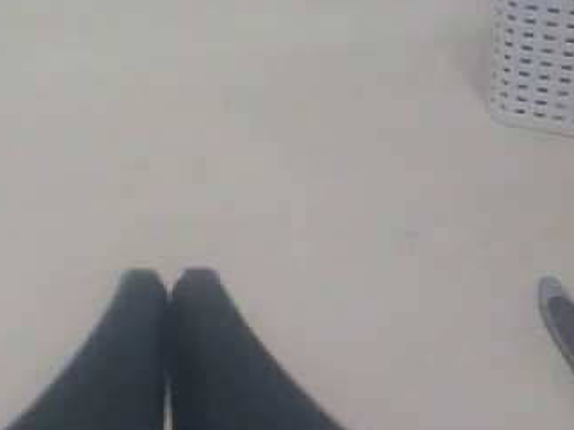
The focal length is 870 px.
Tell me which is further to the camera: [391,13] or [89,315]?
[391,13]

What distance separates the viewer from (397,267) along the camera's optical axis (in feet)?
1.318

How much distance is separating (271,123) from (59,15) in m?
0.216

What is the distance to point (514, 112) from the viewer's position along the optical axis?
49.0cm

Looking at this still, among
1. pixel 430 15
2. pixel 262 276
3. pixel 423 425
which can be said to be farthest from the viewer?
pixel 430 15

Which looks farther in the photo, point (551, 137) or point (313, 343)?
point (551, 137)

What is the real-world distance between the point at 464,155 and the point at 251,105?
12.3 centimetres

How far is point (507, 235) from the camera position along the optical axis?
0.421m

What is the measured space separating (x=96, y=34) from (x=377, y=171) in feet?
0.785

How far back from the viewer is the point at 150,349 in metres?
0.094

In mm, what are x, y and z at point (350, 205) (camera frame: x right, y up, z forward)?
(31, 5, 437)

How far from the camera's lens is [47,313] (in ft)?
1.233

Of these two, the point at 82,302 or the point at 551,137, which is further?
the point at 551,137

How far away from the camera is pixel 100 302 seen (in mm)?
382

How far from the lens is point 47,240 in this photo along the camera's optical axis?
1.353ft

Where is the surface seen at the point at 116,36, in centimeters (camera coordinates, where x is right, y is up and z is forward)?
(-11.6, 12.2, 58.4)

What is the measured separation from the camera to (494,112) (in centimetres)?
49.7

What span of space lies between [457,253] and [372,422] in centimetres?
10.3

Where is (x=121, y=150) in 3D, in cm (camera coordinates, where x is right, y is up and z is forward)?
(-9.0, 3.5, 47.2)

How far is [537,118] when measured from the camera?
1.598ft

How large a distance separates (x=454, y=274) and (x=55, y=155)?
21.6cm

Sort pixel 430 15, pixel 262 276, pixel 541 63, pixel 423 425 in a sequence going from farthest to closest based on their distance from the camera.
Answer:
pixel 430 15 → pixel 541 63 → pixel 262 276 → pixel 423 425

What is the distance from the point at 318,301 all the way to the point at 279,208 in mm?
65
